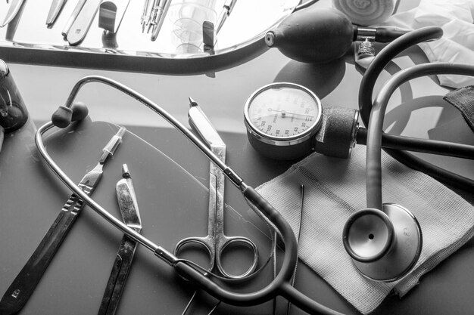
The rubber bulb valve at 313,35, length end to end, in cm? 8.2
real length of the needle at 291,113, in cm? 3.9
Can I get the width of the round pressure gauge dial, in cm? 6.8
